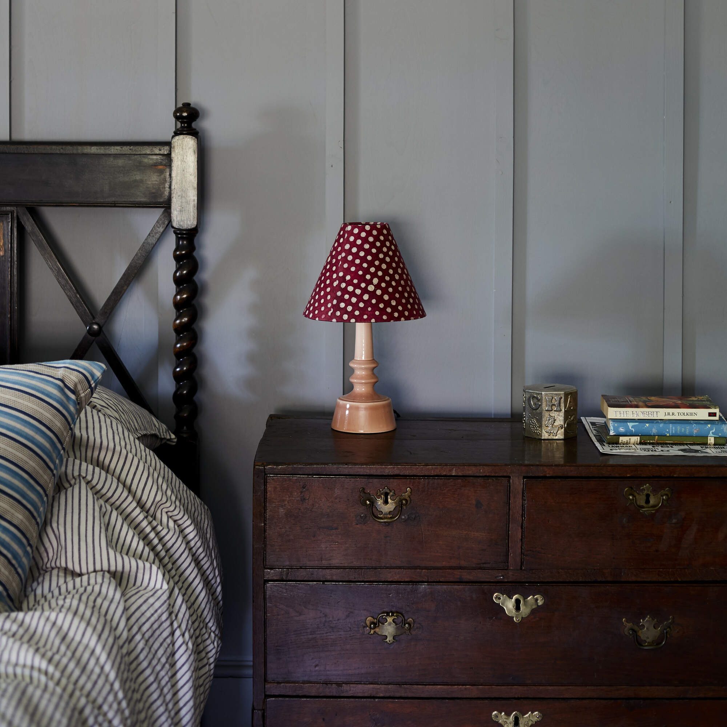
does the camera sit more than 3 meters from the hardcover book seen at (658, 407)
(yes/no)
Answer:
no
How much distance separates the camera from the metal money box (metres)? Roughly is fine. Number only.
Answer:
1.6
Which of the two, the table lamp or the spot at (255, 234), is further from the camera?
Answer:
spot at (255, 234)
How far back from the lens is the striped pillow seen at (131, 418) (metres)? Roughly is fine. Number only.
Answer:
1.6
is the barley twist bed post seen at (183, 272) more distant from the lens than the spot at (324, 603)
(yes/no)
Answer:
yes
